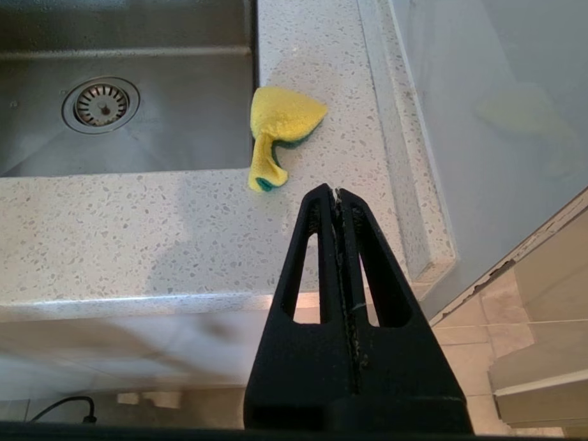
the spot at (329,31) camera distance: 43 centimeters
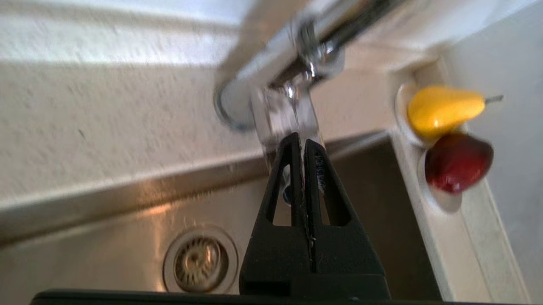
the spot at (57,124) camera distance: 19 centimeters
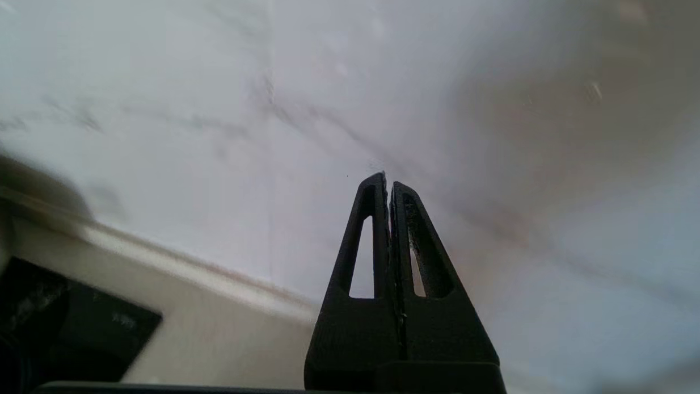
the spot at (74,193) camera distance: 47 centimeters
